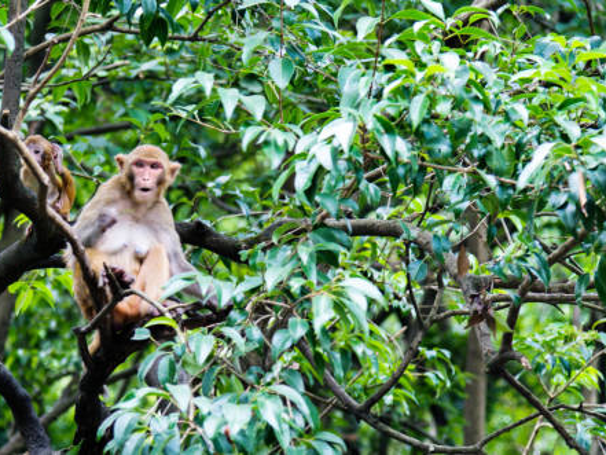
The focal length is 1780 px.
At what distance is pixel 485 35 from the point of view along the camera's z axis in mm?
7809

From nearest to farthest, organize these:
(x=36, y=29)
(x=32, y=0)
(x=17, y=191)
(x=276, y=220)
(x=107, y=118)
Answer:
(x=17, y=191), (x=276, y=220), (x=32, y=0), (x=36, y=29), (x=107, y=118)

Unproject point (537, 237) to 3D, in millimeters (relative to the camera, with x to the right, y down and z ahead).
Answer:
(1222, 50, 9281)

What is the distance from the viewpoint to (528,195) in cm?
727

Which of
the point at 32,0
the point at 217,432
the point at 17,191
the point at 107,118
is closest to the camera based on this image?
the point at 217,432

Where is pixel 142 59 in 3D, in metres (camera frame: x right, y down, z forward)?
(-1.51, -1.57, 16.74)

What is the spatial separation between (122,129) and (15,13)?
10.6 meters

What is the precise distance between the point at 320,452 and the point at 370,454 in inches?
755

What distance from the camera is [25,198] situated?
8.23 m

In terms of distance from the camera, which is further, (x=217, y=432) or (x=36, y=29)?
(x=36, y=29)

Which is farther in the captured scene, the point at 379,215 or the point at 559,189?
the point at 379,215

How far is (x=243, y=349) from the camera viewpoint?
646cm

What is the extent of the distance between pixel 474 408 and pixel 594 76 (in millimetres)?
10297

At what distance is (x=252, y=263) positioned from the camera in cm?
717

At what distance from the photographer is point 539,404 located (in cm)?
944

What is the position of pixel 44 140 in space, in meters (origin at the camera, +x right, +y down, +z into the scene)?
(-2.20, -0.74, 15.17)

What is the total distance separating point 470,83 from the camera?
21.7 ft

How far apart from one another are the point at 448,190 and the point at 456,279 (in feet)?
1.82

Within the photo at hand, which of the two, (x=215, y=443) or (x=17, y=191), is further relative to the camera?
(x=17, y=191)

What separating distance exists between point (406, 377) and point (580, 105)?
6799 mm

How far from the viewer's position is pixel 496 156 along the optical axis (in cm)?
679

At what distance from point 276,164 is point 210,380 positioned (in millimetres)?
831

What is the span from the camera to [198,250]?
11582 millimetres
